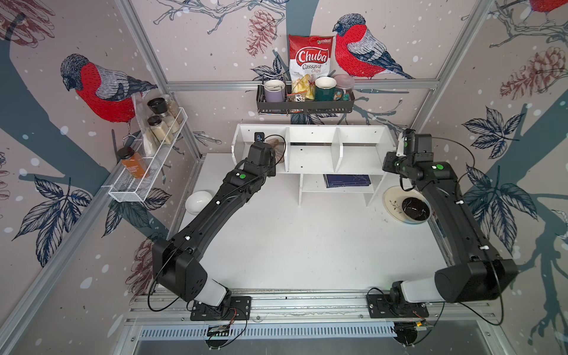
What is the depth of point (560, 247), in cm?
55.2
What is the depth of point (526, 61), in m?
0.616
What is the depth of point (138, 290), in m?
0.785
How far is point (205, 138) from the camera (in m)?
1.198
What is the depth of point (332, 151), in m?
0.881
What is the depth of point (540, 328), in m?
0.597
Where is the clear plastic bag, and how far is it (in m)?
(140, 102), 0.738 m
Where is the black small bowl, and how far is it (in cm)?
(412, 208), 96.2 cm
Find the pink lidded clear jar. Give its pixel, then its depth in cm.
(345, 82), 86.3 cm
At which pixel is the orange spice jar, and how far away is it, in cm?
(132, 161), 66.5 cm
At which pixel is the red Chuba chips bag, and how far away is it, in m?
(310, 55), 0.796 m
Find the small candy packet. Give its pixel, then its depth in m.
(300, 97), 0.859 m
